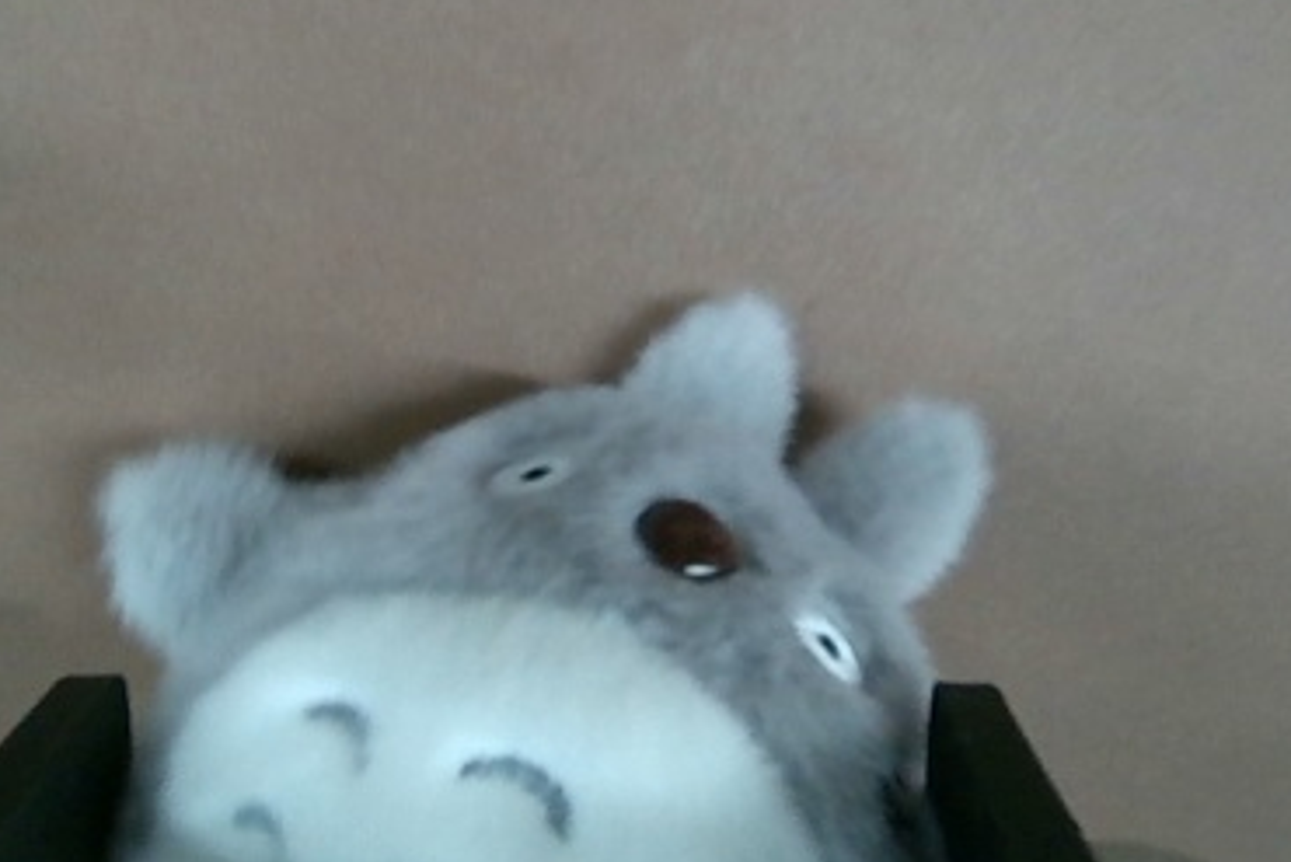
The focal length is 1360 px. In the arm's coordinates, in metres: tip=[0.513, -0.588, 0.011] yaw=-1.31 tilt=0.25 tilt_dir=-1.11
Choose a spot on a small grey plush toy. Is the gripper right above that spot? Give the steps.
Small grey plush toy: pixel (528, 776)
Where the gripper would land: (529, 760)
Error right in the image ≈ -0.007 m
Error up in the image ≈ 0.016 m
Image right, in the arm's axes = (cos(yaw), sin(yaw)) = (cos(-1.31), sin(-1.31)) = (0.258, -0.966)
Image up, in the arm's axes = (-sin(yaw), cos(yaw)) = (0.966, 0.258)
Move = error right * image right + error up * image up = -0.007 * (0.258, -0.966) + 0.016 * (0.966, 0.258) = (0.014, 0.011) m
Goal = tip + move = (0.513, -0.588) + (0.014, 0.011) = (0.527, -0.577) m
Distance to move = sqrt(0.014^2 + 0.011^2) = 0.018 m
Lined up (within 0.02 m)? 0.018 < 0.02, so yes
